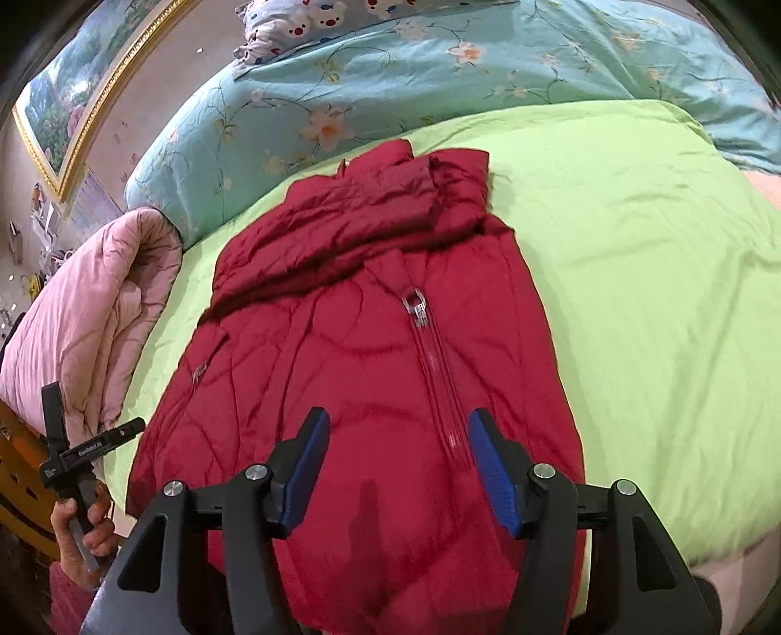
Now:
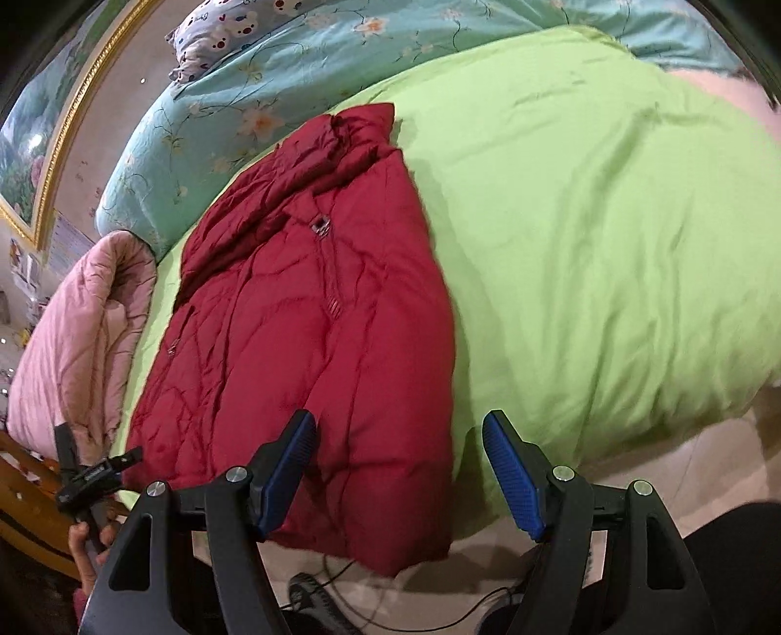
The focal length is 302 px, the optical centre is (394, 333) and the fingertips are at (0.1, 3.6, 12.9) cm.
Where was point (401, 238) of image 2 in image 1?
[541, 384]
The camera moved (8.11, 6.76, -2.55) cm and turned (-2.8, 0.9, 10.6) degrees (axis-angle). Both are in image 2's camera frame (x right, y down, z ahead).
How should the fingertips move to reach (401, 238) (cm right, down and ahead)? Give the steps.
Match in image 1: (541, 384)
Lens distortion: too large to triangulate
Depth ~ 18.4 cm
Right of the camera ~ 0.4 cm
Down from the camera ~ -6.0 cm
Offset = (right, down, depth) - fingertips = (0.4, -6.0, 18.4) - (0.1, 3.6, 12.9) = (0.3, -9.6, 5.5) cm
Would the fingertips close on that exact spot? no
